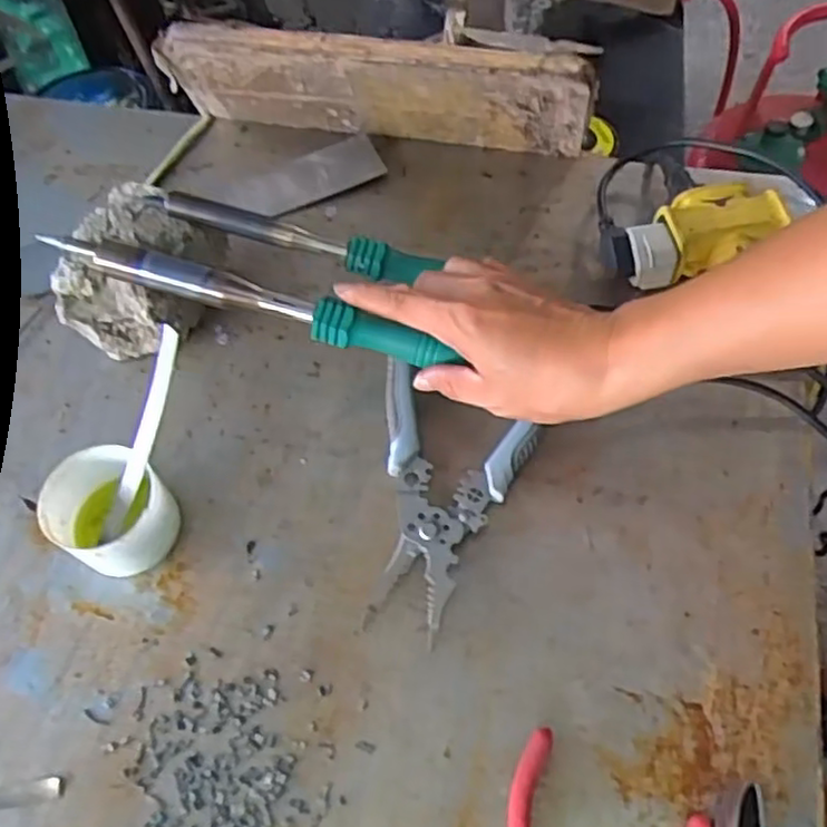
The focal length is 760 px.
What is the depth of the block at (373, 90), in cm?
58.4
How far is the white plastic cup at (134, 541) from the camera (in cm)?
45.4
